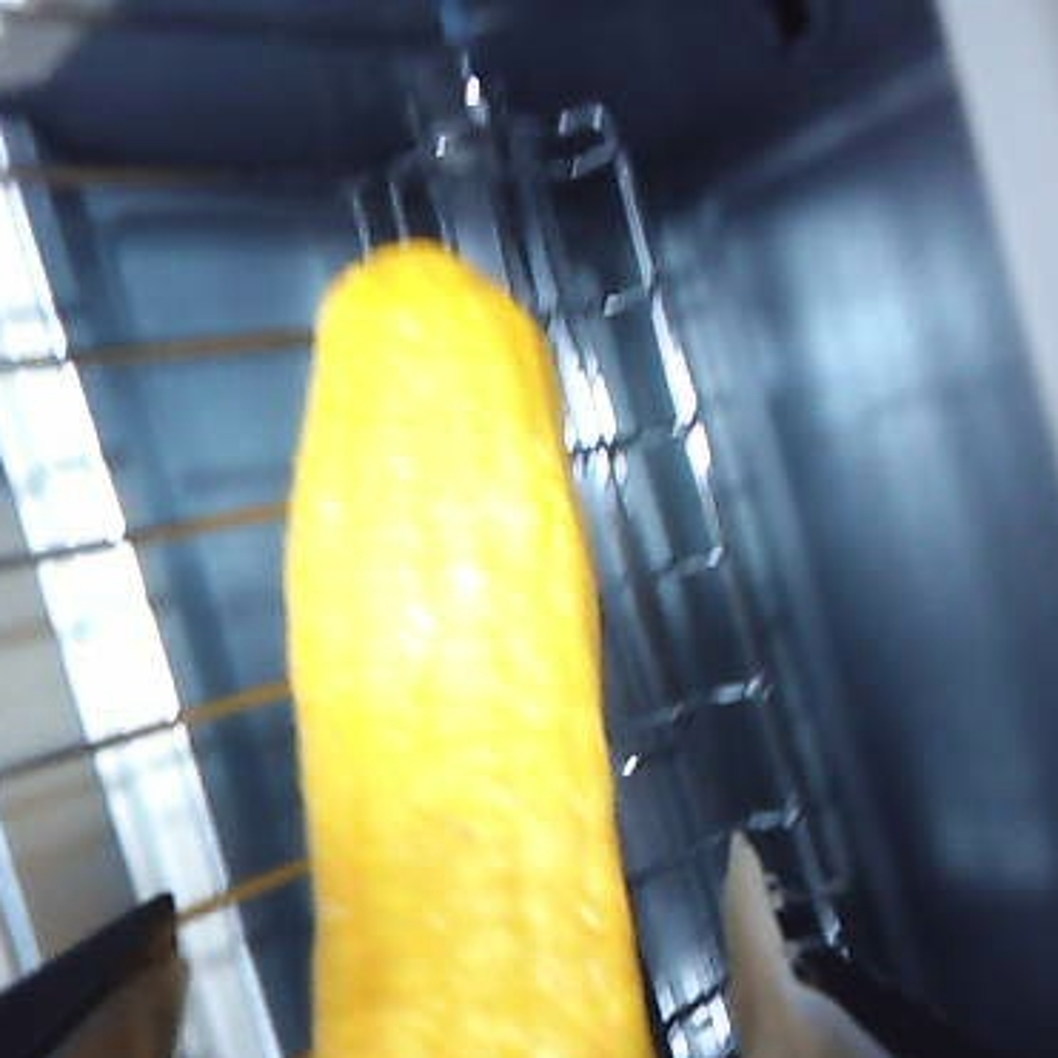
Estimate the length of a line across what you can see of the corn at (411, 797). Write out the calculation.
Actual size ≈ 3.3 cm
Opposite edges: (305, 812), (610, 772)
Size in the image = √((610 − 305)² + (812 − 772)²) = 308 px
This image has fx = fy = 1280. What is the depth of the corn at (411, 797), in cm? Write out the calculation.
Distance from the camera = focal length × actual size ÷ size in the image = 1280 × 3.3 ÷ 308 = 13.7 cm
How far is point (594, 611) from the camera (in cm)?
14.6
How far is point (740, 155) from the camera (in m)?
0.266
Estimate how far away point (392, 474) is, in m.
0.139
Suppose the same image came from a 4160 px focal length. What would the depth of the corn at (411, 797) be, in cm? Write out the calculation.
Distance from the camera = focal length × actual size ÷ size in the image = 4160 × 3.3 ÷ 308 = 44.6 cm
